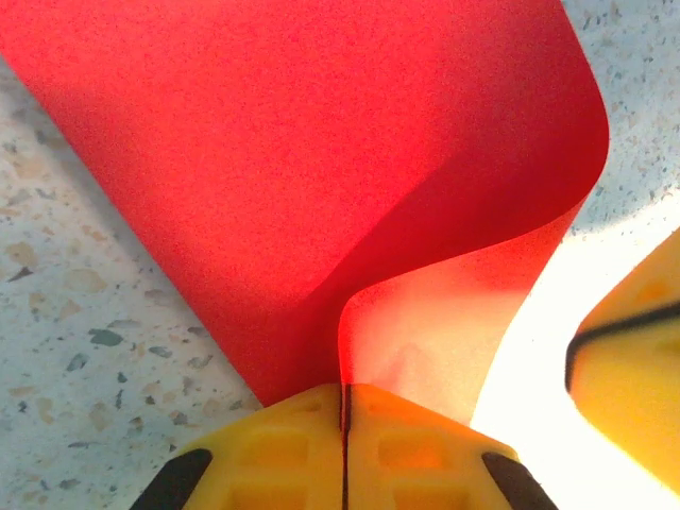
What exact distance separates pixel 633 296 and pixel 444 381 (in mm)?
50

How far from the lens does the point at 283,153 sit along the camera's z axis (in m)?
0.076

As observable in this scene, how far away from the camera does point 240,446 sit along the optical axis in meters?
0.065

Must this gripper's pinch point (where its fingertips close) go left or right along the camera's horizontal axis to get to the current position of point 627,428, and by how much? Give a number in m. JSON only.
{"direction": "right", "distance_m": 0.043}

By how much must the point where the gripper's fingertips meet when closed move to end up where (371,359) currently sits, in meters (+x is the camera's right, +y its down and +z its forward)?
(0.006, -0.010, 0.000)

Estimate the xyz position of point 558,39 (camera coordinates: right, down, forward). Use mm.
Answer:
(52, -51, 98)

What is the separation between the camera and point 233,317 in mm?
78

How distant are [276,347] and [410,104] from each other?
5.7cm

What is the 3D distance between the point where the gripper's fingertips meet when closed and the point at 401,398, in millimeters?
18

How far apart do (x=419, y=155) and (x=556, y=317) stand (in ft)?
0.230

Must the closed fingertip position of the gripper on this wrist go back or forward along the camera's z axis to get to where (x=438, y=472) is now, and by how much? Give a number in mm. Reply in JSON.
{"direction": "back", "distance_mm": 35}

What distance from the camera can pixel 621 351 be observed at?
0.061 meters

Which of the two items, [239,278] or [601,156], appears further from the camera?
[601,156]

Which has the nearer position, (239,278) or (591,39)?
(239,278)

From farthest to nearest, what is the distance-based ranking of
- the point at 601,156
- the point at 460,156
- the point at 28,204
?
the point at 601,156, the point at 460,156, the point at 28,204

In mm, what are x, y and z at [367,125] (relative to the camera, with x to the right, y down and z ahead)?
(5, -26, 82)

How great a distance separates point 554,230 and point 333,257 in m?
0.066

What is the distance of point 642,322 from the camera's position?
63mm

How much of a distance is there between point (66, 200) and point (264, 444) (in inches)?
2.01

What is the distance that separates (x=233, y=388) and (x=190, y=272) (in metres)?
0.026

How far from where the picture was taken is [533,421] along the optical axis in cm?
12.8

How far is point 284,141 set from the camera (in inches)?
2.99

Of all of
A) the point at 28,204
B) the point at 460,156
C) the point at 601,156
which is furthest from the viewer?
the point at 601,156

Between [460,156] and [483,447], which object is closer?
[483,447]

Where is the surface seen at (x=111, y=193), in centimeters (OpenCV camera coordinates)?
(-3.6, -1.0, 6.5)

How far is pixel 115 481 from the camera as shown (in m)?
0.076

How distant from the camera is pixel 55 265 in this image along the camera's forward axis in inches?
2.57
